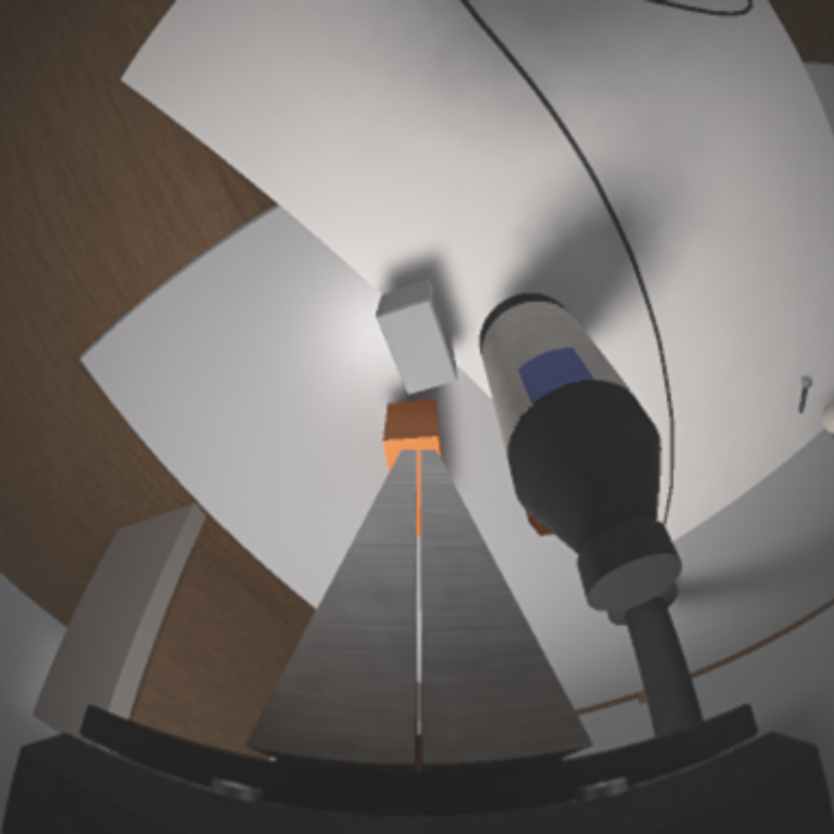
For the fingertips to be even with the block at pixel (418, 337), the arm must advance 0.114 metres.
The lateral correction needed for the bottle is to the right.
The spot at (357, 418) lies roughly 0.181 metres from the fingertips.
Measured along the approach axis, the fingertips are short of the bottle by 0.024 metres.
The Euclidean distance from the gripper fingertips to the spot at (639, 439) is 0.076 metres.
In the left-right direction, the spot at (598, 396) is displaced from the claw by 0.059 metres to the right.
